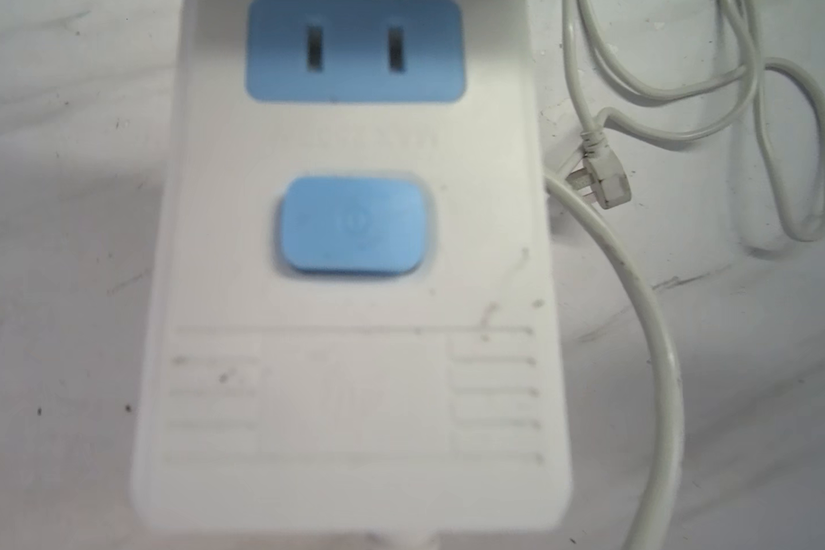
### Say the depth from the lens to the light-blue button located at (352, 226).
The camera is 2in from the light-blue button located at (352, 226).

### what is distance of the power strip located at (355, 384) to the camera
Roughly 2in from the viewpoint.

